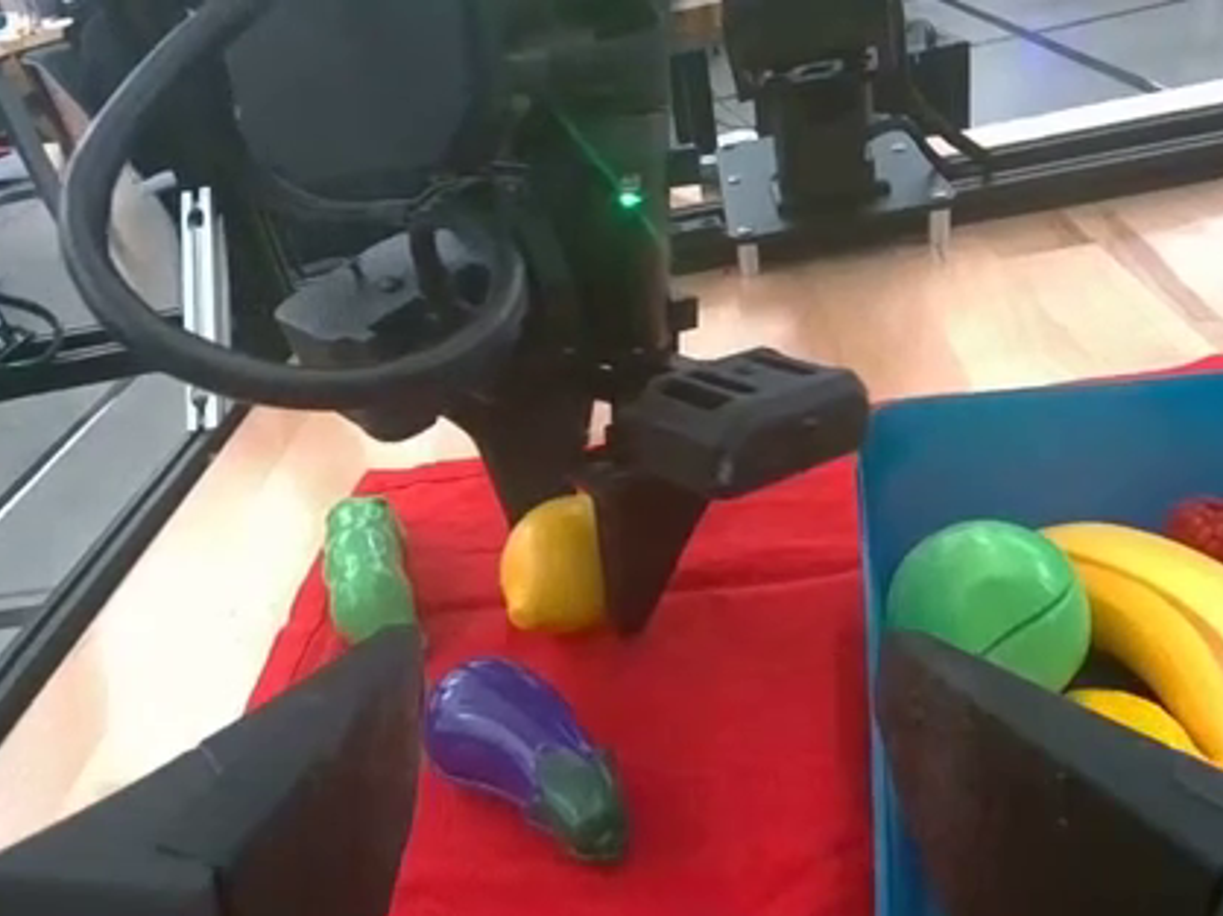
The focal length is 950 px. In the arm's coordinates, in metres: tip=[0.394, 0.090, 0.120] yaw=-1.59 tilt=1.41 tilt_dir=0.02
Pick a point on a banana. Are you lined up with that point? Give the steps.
Banana: at (1209, 633)
Spot straight below the gripper: below the picture
Error right in the picture ≈ 0.121 m
Error up in the picture ≈ 0.093 m
Picture right, in the arm's axes = (cos(yaw), sin(yaw)) = (cos(-1.59), sin(-1.59)) = (-0.019, -1.000)
Picture up, in the arm's axes = (-sin(yaw), cos(yaw)) = (1.000, -0.019)
Move = error right * picture right + error up * picture up = 0.121 * (-0.019, -1.000) + 0.093 * (1.000, -0.019) = (0.091, -0.123) m
Goal = tip + move = (0.394, 0.090) + (0.091, -0.123) = (0.485, -0.033) m
Distance to move = sqrt(0.091^2 + (-0.123)^2) = 0.153 m
Lined up (within 0.02 m)? 0.153 >= 0.02, so no
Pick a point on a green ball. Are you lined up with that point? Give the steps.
Green ball: at (987, 598)
Spot straight below the gripper: below the picture
Error right in the picture ≈ 0.074 m
Error up in the picture ≈ 0.103 m
Picture right, in the arm's axes = (cos(yaw), sin(yaw)) = (cos(-1.59), sin(-1.59)) = (-0.019, -1.000)
Picture up, in the arm's axes = (-sin(yaw), cos(yaw)) = (1.000, -0.019)
Move = error right * picture right + error up * picture up = 0.074 * (-0.019, -1.000) + 0.103 * (1.000, -0.019) = (0.102, -0.076) m
Goal = tip + move = (0.394, 0.090) + (0.102, -0.076) = (0.496, 0.014) m
Distance to move = sqrt(0.102^2 + (-0.076)^2) = 0.127 m
Lined up (within 0.02 m)? 0.127 >= 0.02, so no
